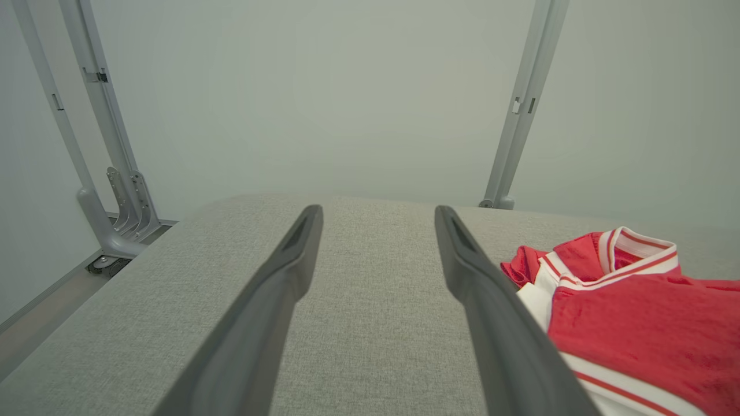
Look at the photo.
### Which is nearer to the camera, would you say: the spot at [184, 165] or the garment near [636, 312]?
Between the spot at [184, 165] and the garment near [636, 312], the lens is nearest to the garment near [636, 312].

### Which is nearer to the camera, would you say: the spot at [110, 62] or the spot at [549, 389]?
Between the spot at [110, 62] and the spot at [549, 389], the lens is nearest to the spot at [549, 389].

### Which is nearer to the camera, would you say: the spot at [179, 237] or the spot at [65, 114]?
Between the spot at [179, 237] and the spot at [65, 114], the lens is nearest to the spot at [179, 237].

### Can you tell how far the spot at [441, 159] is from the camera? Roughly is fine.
The distance from the camera to the spot at [441, 159] comes out to 70 centimeters.

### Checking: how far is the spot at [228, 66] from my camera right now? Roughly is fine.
The depth of the spot at [228, 66] is 63 centimeters.

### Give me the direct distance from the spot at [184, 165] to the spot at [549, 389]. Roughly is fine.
The actual distance between the spot at [184, 165] and the spot at [549, 389] is close to 90 centimeters.

